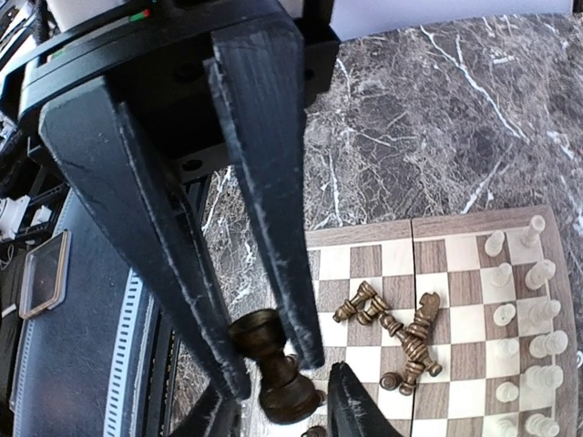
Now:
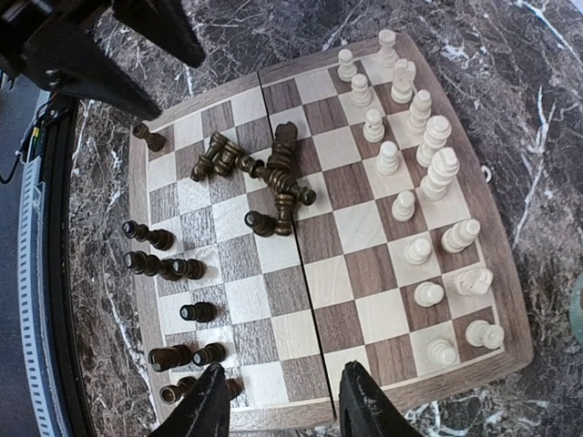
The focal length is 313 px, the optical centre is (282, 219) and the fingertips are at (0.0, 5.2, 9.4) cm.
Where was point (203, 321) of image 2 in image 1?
out of view
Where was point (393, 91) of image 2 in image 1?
[528, 279]
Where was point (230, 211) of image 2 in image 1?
[362, 357]
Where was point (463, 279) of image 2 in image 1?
out of view
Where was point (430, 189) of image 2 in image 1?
[531, 380]
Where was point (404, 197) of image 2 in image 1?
[509, 385]
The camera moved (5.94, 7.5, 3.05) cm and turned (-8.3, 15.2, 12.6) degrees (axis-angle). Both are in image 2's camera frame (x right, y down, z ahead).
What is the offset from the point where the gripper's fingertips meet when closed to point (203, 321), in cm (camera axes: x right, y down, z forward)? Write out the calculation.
Match in image 1: out of view, so can't triangulate
Estimated depth ≈ 20.9 cm
Right of the camera ≈ -5.6 cm
Down from the camera ≈ 7.3 cm
From the fingertips = (right, down, depth) - fingertips = (-5.6, 7.3, 20.9) - (0.0, 5.2, 9.4) = (-5.6, 2.1, 11.5) cm
Would closing now pinch that exact spot? no
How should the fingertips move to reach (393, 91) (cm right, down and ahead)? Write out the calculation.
Match in image 1: (528, 279)
Lens distortion: too large to triangulate
Estimated depth ≈ 21.4 cm
Right of the camera ≈ 8.4 cm
Down from the camera ≈ -9.7 cm
From the fingertips = (right, down, depth) - fingertips = (8.4, -9.7, 21.4) - (0.0, 5.2, 9.4) = (8.4, -14.9, 12.0) cm
Would closing now pinch that exact spot? no
